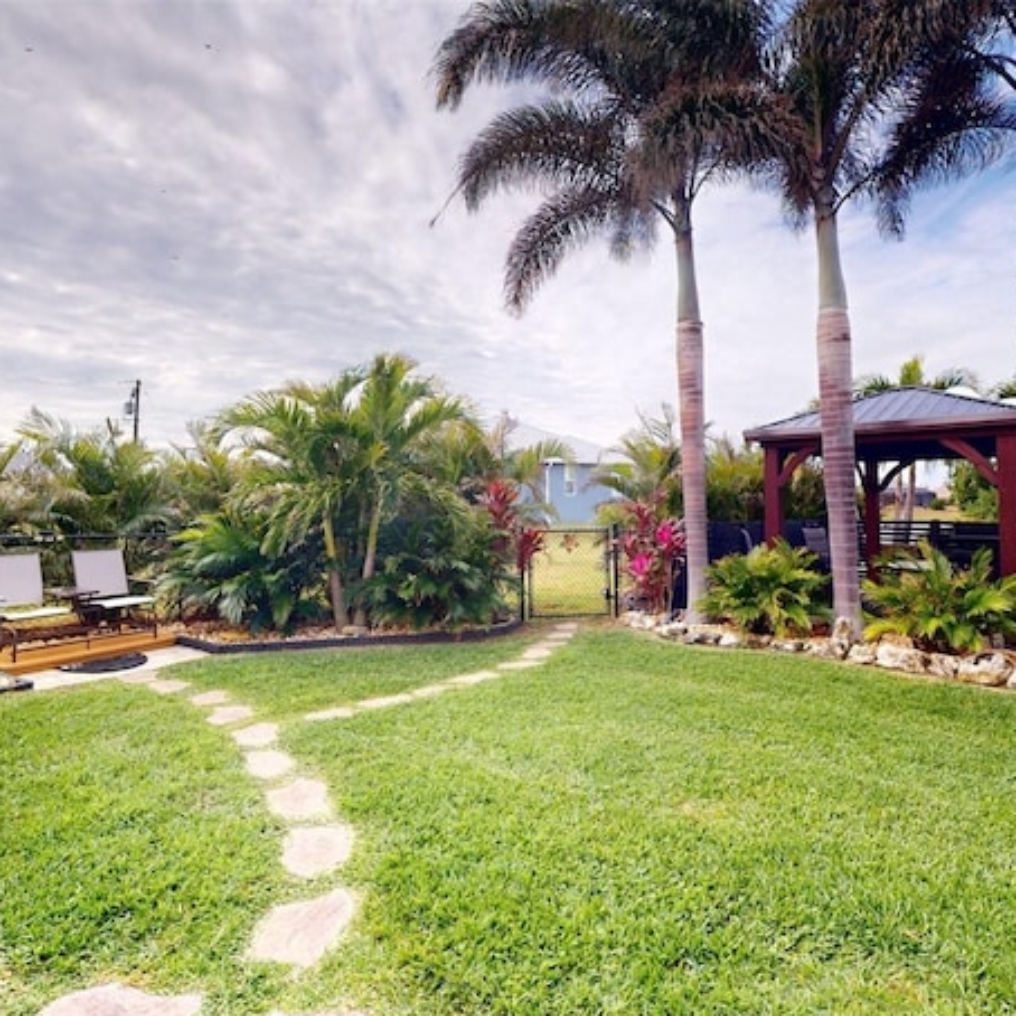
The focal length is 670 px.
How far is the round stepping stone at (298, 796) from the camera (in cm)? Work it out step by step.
Opposite edges: (266, 801), (329, 797)
Real span ≈ 31.0 cm
Span in pixels = sqrt((329 - 266)^2 + (801 - 797)^2) = 63 px
Distance = focal length * real span / span in pixels = 670 * 31.0 / 63 = 329.7 cm
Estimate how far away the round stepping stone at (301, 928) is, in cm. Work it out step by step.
Opposite edges: (246, 951), (352, 919)
Real span ≈ 37.0 cm
Span in pixels = sqrt((352 - 246)^2 + (951 - 919)^2) = 111 px
Distance = focal length * real span / span in pixels = 670 * 37.0 / 111 = 223.3 cm
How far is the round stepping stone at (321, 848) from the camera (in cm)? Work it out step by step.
Opposite edges: (281, 851), (351, 851)
Real span ≈ 28.8 cm
Span in pixels = 351 - 281 = 70 px
Distance = focal length * real span / span in pixels = 670 * 28.8 / 70 = 275.7 cm
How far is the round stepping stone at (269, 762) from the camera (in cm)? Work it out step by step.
Opposite edges: (245, 767), (294, 762)
Real span ≈ 27.9 cm
Span in pixels = sqrt((294 - 245)^2 + (767 - 762)^2) = 49 px
Distance = focal length * real span / span in pixels = 670 * 27.9 / 49 = 381.5 cm
